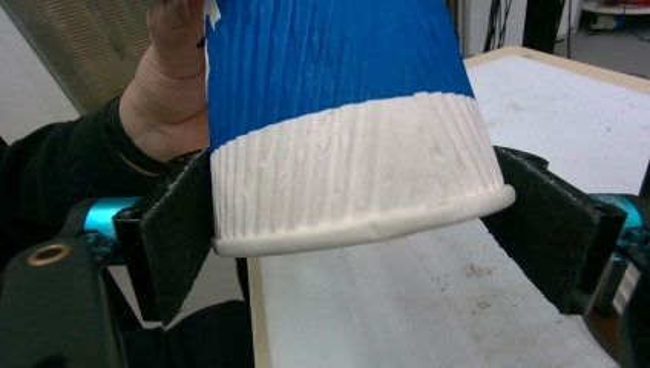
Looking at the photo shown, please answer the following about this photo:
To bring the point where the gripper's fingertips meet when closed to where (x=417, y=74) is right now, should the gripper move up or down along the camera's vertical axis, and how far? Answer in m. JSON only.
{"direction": "up", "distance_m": 0.030}

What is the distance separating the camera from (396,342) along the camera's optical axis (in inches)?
9.31

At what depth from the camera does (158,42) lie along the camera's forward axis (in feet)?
0.460

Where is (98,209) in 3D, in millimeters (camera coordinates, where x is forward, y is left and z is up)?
(80, 55, -6)

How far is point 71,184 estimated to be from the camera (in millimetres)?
263

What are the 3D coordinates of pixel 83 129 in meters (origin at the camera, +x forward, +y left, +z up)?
(0.242, 0.177, 0.039)

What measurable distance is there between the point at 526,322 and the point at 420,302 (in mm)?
71

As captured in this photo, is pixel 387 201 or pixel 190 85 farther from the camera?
pixel 190 85

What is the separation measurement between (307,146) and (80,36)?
2.507m

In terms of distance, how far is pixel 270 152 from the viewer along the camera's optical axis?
0.235 feet

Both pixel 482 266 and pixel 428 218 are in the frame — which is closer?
pixel 428 218

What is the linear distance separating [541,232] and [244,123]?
0.246 feet

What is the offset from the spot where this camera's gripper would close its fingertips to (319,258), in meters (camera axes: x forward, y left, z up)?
(0.205, 0.014, -0.065)

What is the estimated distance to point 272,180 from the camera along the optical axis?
72 mm

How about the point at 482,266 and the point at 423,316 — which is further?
the point at 482,266

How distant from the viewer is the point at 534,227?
0.269 ft

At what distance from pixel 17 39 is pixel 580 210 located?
2.669 meters

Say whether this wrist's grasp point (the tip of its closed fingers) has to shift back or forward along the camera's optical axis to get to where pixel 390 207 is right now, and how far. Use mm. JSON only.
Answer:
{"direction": "back", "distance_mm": 46}

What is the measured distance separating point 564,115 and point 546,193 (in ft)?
1.409

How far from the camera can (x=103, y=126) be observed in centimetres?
22.0

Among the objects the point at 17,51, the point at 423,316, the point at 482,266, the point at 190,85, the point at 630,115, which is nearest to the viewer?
the point at 190,85

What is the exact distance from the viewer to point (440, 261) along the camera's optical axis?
0.929ft

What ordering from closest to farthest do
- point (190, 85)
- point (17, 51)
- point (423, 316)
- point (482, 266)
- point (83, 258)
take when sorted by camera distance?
point (83, 258) → point (190, 85) → point (423, 316) → point (482, 266) → point (17, 51)

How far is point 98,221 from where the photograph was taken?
0.255 ft

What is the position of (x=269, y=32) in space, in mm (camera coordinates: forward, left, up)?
(74, 12, 34)

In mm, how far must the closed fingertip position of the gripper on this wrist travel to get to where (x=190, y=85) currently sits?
109
